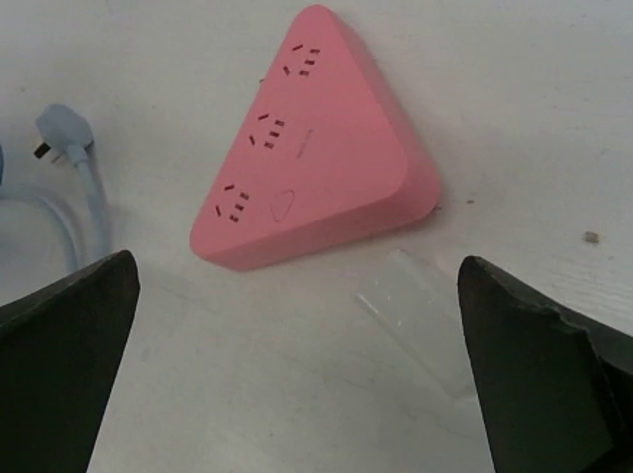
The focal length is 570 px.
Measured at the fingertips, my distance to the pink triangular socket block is 11.9 centimeters.
